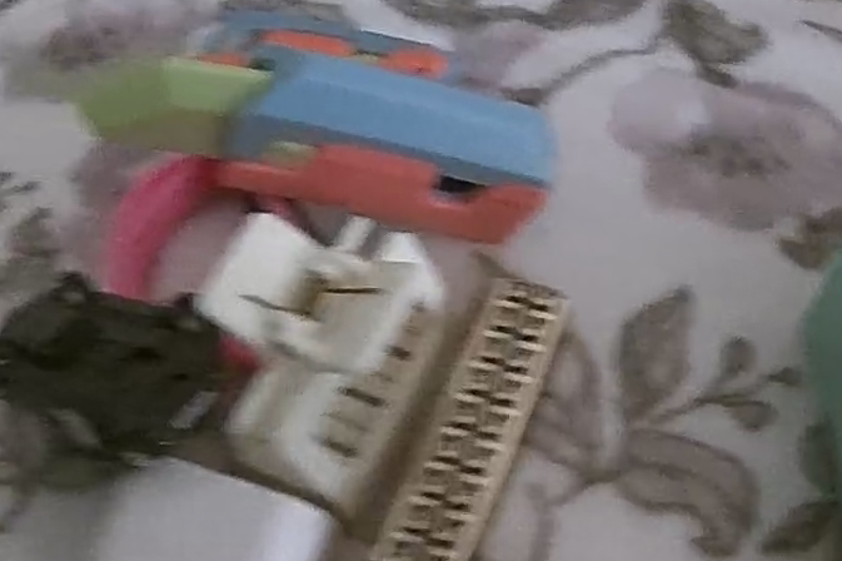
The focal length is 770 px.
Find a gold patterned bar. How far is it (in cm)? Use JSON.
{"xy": [462, 463], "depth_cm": 13.9}
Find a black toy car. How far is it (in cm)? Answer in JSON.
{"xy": [111, 376], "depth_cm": 14.0}
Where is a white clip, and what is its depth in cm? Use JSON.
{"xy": [324, 326], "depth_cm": 13.2}
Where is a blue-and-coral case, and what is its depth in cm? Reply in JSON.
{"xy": [387, 138], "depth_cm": 14.7}
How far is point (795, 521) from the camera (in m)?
0.14
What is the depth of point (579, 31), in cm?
20.9
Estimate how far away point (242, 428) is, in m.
0.14
